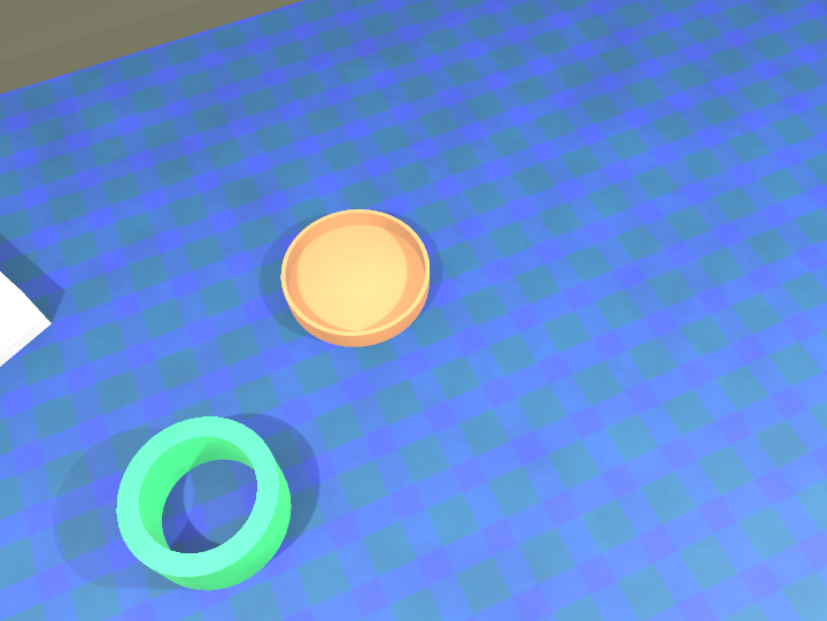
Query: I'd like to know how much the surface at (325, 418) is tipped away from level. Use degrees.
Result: ~0°
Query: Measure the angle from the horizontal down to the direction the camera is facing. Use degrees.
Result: ~61°
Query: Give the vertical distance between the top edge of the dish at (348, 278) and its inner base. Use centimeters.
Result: ~1.7 centimeters
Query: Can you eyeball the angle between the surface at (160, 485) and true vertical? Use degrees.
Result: ~0°
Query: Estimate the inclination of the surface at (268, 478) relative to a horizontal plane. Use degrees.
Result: ~0°
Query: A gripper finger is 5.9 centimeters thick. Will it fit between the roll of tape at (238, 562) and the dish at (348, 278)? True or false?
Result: True
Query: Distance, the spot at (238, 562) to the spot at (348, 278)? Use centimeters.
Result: ~23.9 centimeters
